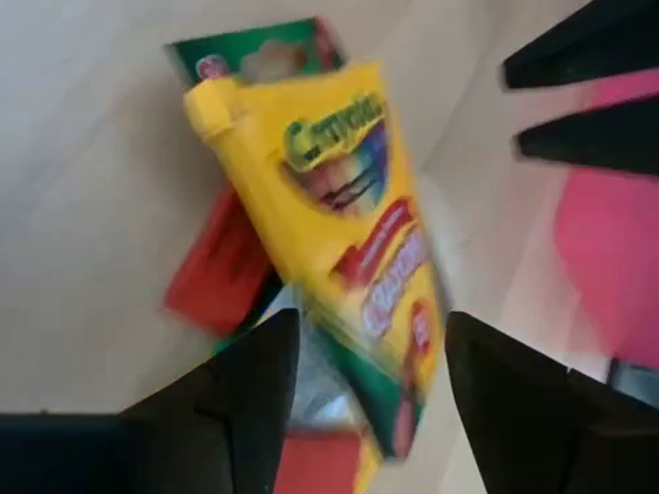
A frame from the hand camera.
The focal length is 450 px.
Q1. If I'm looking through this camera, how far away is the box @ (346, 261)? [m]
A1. Around 0.111 m.

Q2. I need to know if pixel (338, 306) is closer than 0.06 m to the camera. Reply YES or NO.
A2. NO

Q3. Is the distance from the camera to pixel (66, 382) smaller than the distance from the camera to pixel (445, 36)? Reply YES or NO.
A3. YES

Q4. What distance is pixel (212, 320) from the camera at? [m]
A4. Close to 0.112 m.

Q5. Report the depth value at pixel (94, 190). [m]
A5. It's about 0.097 m away.

